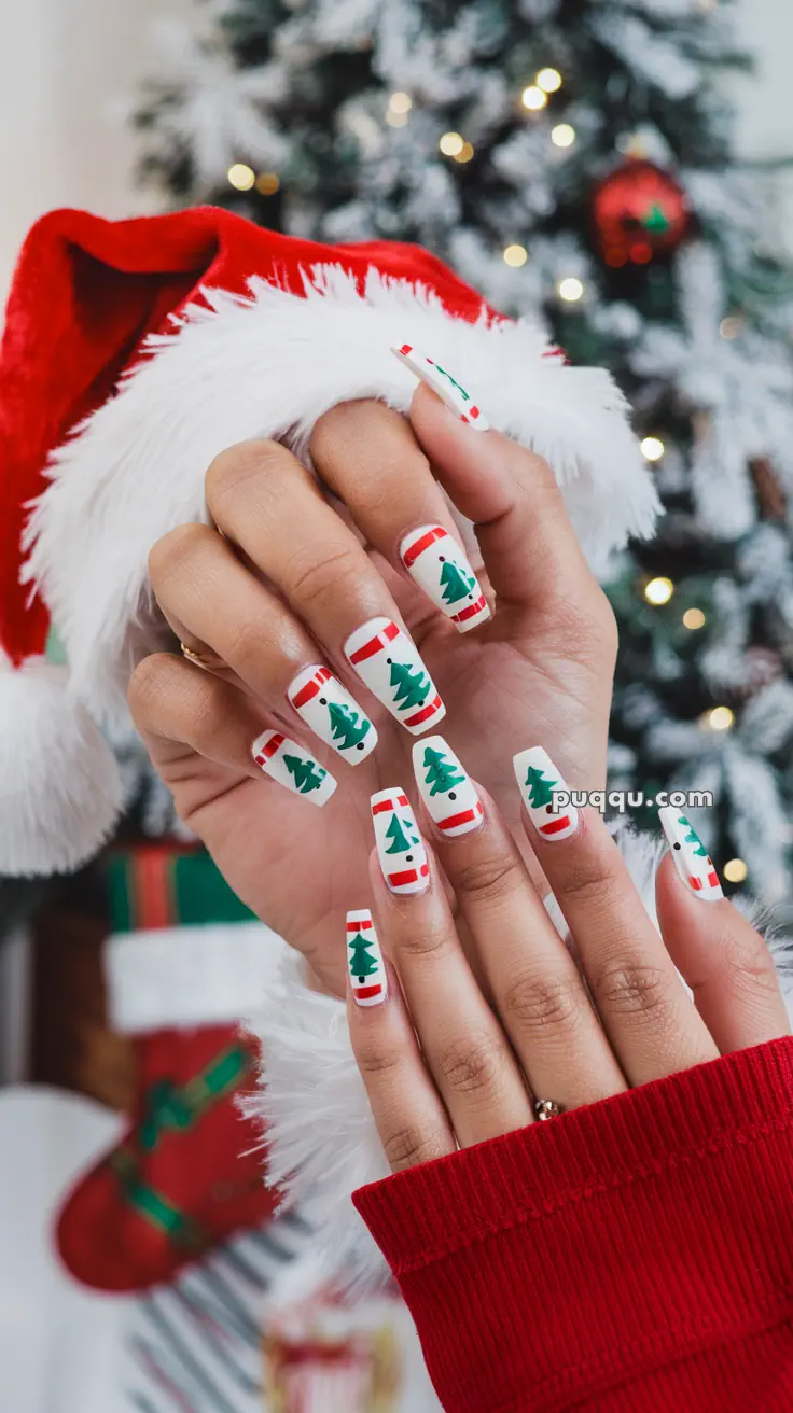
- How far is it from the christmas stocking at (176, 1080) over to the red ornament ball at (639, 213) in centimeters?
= 75.8
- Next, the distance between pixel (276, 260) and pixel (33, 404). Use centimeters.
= 13.0
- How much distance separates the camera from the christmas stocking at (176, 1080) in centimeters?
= 101.2
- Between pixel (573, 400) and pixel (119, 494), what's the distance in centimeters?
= 20.0
